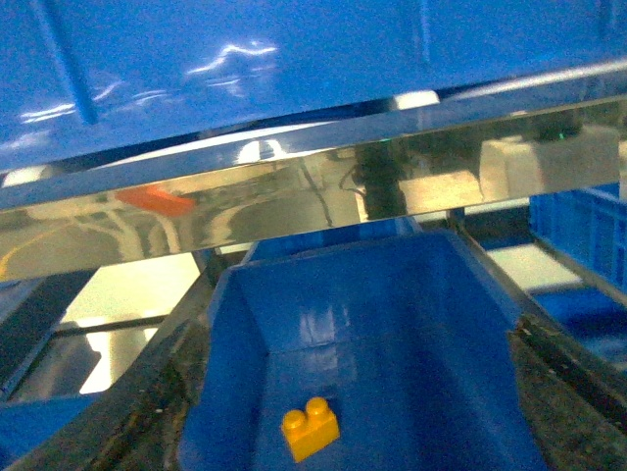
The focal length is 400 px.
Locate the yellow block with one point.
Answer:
[311, 428]

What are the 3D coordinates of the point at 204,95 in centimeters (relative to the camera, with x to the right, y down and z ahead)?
(-5.4, -6.9, 18.4)

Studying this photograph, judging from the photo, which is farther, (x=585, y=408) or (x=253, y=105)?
(x=253, y=105)

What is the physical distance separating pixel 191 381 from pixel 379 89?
151mm

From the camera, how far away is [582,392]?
0.245 feet

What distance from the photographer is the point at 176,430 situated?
0.081 meters

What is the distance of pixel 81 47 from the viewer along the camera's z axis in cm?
17.1

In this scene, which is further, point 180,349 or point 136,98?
point 136,98

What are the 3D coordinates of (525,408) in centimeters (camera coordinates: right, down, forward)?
(4.8, 3.9, 9.2)

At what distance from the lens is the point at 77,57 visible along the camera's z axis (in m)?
0.173

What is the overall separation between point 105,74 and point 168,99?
0.090 ft

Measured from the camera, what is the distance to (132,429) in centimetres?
6.7

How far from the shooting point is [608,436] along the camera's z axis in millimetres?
69

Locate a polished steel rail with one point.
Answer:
[313, 186]

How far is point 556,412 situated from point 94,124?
0.689 ft

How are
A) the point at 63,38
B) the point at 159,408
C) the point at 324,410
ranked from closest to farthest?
the point at 159,408 < the point at 63,38 < the point at 324,410

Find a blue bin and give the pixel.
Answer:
[469,286]

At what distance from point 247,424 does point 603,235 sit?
683mm

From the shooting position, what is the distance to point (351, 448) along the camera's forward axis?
19.09 inches

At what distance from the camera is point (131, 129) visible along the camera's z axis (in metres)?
0.189
